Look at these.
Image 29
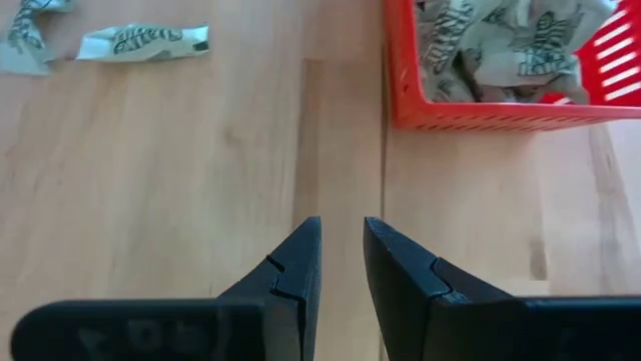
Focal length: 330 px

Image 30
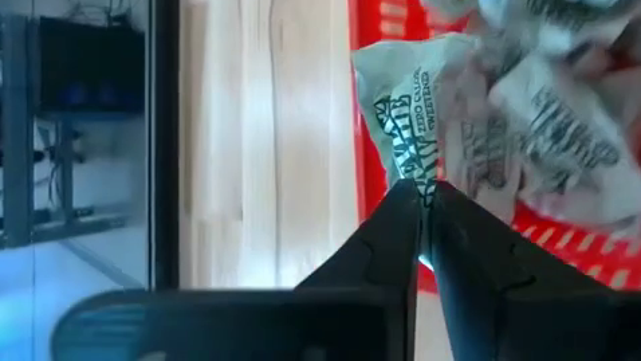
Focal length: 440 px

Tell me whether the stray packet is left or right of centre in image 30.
right
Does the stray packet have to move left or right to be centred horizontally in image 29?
right
